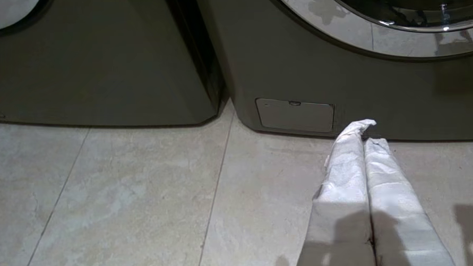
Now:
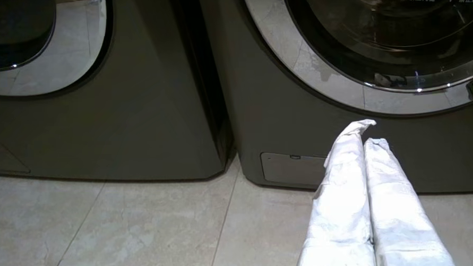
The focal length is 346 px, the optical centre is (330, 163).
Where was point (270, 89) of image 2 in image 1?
[261, 27]
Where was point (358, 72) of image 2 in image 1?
[367, 5]
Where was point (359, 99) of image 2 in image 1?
[366, 36]
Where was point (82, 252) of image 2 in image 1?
[73, 204]
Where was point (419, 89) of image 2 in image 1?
[444, 28]
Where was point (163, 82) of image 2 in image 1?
[133, 17]
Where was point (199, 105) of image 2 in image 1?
[181, 44]
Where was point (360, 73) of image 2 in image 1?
[370, 7]
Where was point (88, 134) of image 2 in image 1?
[58, 77]
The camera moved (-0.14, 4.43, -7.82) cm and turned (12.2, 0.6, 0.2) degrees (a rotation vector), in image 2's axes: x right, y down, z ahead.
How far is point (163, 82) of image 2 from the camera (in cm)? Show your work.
Same point in image 1: (133, 17)
Lens distortion: small
Without the rotation = (133, 17) rotated by (-12.2, -0.6, -0.2) degrees = (140, 98)
Shift in x = 140 - 163 = -23 px
Pixels from centre = 140 - 330 = -190 px
Depth = (focal length × move right - pixels from centre × move ahead) / shift = (346 × (-0.14) - (-190) × (-7.82)) / (-23) = (-48.44 - 1485.8) / (-23) = -1534.24 / (-23) = 66.7 cm
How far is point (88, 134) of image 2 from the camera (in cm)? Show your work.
Same point in image 1: (58, 77)
Lens distortion: small
Without the rotation = (58, 77) rotated by (-12.2, -0.6, -0.2) degrees = (60, 153)
Shift in x = 60 - 88 = -28 px
Pixels from centre = 60 - 330 = -270 px
Depth = (focal length × move right - pixels from centre × move ahead) / shift = (346 × (-0.14) - (-270) × (-7.82)) / (-28) = (-48.44 - 2111.4) / (-28) = -2159.84 / (-28) = 77.1 cm
